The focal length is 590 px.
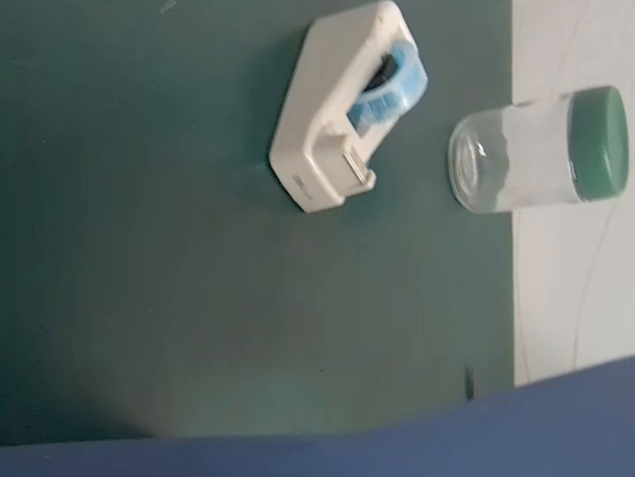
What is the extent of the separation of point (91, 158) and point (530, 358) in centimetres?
62.2

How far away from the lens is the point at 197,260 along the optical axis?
30.4cm

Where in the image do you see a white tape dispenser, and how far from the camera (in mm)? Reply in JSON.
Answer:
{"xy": [349, 103], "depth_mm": 374}

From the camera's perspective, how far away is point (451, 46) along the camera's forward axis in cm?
62.2

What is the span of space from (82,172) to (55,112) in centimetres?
2.6

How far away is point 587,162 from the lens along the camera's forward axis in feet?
1.78

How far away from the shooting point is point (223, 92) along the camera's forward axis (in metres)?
0.33

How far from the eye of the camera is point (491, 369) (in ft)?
2.19

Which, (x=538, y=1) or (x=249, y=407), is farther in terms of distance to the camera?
(x=538, y=1)

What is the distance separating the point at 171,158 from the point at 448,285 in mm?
351

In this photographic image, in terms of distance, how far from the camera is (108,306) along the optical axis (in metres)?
0.25

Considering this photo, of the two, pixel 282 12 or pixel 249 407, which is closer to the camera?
pixel 249 407

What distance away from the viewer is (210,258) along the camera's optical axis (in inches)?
12.30

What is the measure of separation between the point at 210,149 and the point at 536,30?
593 mm

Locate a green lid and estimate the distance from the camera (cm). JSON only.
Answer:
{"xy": [601, 145], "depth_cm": 53.9}

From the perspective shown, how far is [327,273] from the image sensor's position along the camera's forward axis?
1.355 feet

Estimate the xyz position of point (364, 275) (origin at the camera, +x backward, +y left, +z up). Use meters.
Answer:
(-0.454, -0.027, -0.025)

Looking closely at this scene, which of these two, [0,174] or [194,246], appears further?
[194,246]

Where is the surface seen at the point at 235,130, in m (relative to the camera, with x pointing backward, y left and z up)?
(-0.338, 0.047, 0.056)
